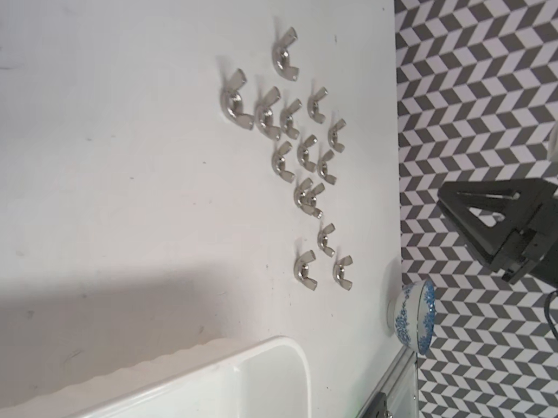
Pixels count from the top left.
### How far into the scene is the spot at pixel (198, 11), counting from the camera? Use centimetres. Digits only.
28.0

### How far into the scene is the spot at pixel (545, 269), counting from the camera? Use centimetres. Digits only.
34.4

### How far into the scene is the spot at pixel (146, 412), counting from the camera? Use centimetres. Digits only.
21.4

